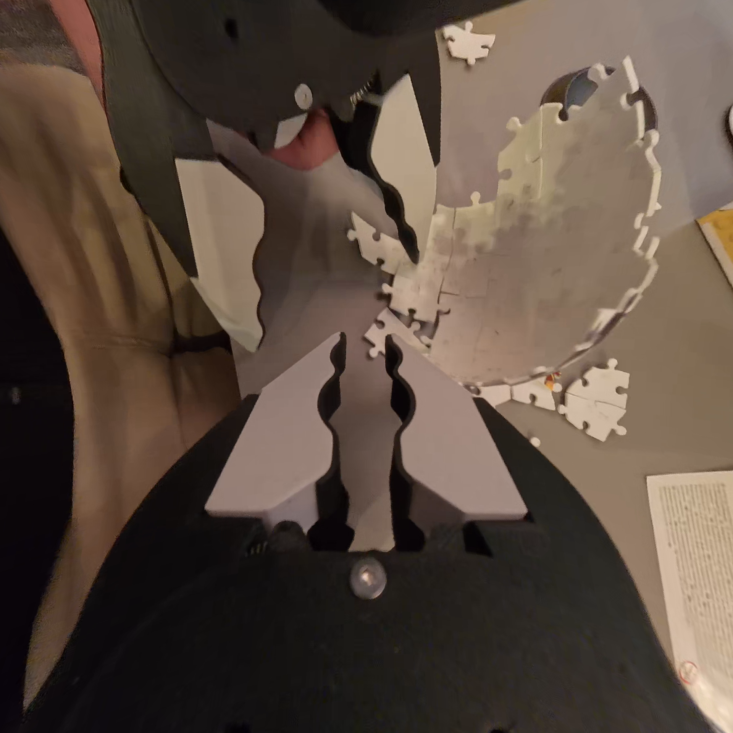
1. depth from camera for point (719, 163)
23.7 cm
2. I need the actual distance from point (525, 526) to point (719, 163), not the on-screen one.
35.3 cm
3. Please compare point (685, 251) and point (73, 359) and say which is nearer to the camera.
point (73, 359)
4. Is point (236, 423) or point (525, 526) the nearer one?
point (525, 526)
